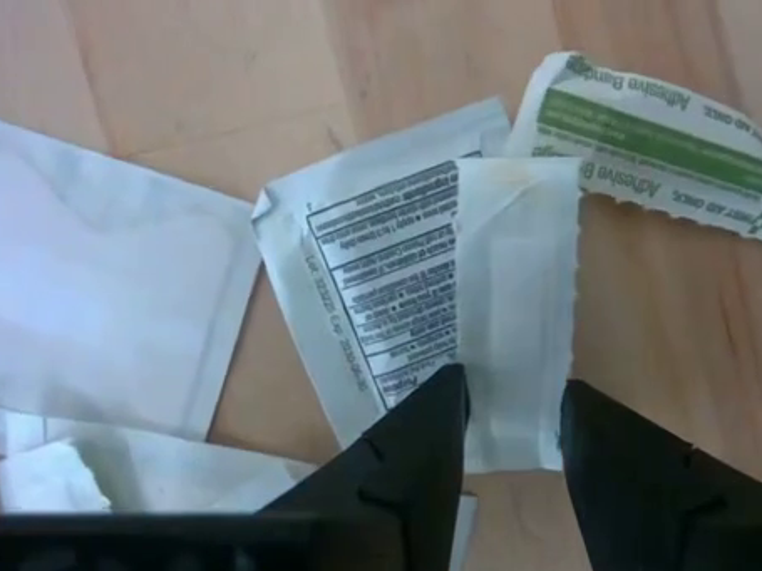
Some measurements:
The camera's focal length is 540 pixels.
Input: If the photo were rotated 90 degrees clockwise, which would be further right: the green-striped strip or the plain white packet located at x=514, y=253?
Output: the green-striped strip
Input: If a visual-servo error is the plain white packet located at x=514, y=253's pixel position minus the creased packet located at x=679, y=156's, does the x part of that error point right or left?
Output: left
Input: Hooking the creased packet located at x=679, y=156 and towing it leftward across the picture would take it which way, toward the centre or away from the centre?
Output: toward the centre
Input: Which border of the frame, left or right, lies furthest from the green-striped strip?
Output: left
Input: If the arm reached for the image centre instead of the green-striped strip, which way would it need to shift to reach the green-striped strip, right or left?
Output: right
